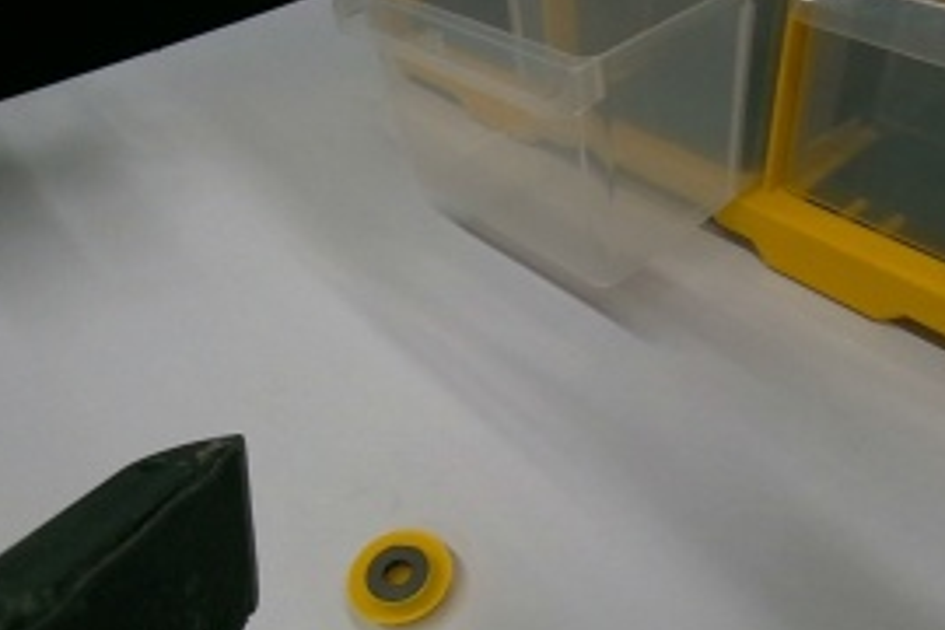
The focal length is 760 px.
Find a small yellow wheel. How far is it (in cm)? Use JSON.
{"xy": [404, 565], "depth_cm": 22.0}
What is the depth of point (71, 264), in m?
0.342
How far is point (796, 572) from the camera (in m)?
0.207
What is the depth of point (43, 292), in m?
0.329
